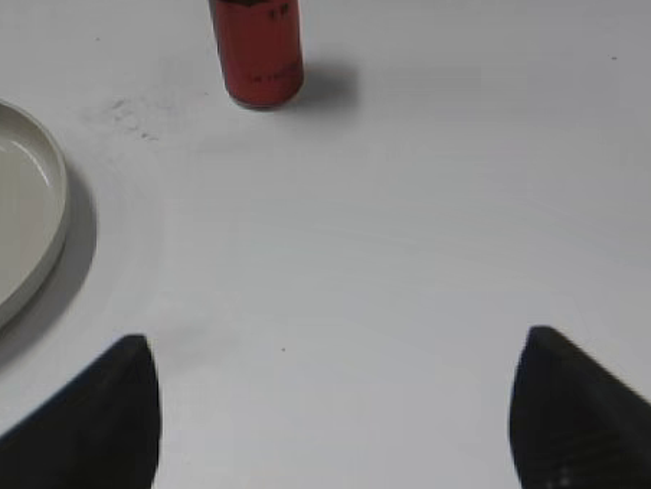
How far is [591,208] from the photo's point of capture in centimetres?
42.4

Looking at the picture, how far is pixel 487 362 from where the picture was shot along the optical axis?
366mm

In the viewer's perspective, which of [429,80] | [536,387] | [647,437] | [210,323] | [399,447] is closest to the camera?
[647,437]

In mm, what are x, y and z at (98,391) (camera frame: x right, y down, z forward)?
(-31, 20, 98)

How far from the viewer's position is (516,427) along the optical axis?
0.390 ft

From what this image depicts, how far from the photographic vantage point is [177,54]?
0.53 meters

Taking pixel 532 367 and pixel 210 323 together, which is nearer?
pixel 532 367

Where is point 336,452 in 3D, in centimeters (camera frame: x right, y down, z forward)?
(0.5, 10.0, 34.3)

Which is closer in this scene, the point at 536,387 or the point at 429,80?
the point at 536,387

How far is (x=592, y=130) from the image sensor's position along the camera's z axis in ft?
1.52

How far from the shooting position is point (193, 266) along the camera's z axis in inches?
16.28

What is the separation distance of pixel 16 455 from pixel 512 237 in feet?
1.19

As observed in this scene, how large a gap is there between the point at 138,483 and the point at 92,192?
0.37 meters

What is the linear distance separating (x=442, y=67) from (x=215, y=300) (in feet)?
0.79

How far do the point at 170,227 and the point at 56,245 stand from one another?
0.06m

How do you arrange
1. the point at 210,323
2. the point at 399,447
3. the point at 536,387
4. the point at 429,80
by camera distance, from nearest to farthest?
the point at 536,387, the point at 399,447, the point at 210,323, the point at 429,80

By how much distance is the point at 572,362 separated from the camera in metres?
0.10

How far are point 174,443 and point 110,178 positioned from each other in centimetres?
18.8

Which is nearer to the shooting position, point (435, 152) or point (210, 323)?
point (210, 323)

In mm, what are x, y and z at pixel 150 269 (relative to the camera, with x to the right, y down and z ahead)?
(-101, 14, 414)

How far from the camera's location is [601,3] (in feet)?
1.78

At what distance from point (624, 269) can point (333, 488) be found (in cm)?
20.4

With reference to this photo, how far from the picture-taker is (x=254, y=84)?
0.47 meters
